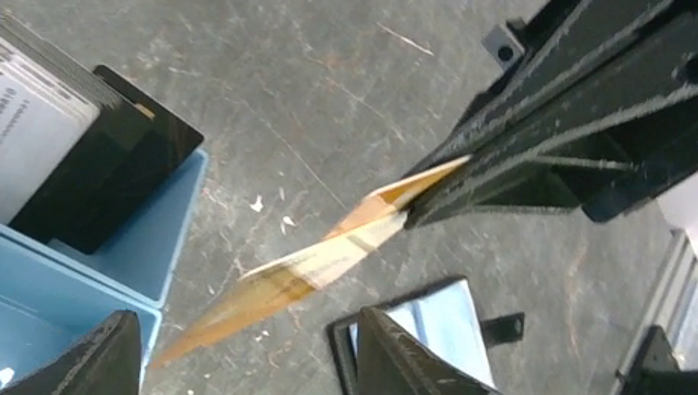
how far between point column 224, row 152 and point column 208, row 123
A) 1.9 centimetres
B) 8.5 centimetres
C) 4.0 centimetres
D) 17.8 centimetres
A) 1.9 centimetres
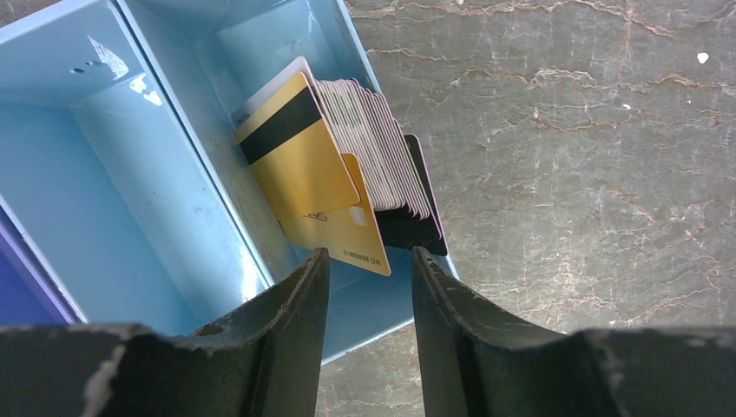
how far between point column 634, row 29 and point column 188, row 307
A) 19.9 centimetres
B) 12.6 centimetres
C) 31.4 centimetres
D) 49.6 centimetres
C) 31.4 centimetres
